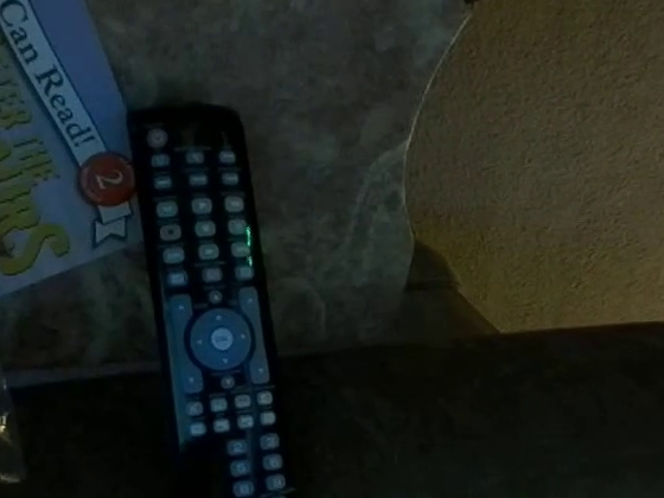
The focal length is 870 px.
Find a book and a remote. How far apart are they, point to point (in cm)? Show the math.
Book: pixel (42, 101), depth ≈ 36.0 cm
Remote: pixel (215, 326), depth ≈ 35.2 cm
Offset across the image ≈ 11.8 cm
Depth offset = 36.0 - 35.2 = 0.8 cm
Straight-line distance = √(offset across the image² + depth offset²) = √(11.8² + 0.8²) = 11.8 cm
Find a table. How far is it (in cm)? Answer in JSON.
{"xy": [305, 63], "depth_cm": 39.2}
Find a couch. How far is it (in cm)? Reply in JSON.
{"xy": [541, 432], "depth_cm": 45.1}
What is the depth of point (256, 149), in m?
0.41
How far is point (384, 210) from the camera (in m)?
0.44
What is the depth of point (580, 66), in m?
1.09
